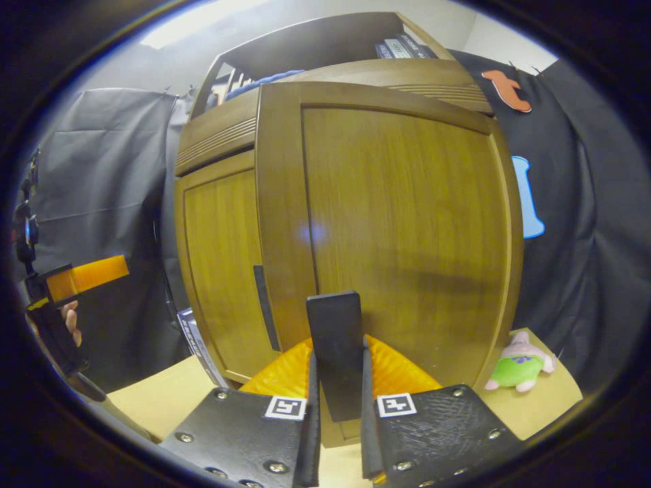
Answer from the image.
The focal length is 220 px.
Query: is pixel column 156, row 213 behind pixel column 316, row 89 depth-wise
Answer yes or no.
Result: yes
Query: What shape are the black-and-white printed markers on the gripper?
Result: Square
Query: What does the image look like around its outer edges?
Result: Dark, with a blurry rim
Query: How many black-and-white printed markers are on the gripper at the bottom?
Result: Two
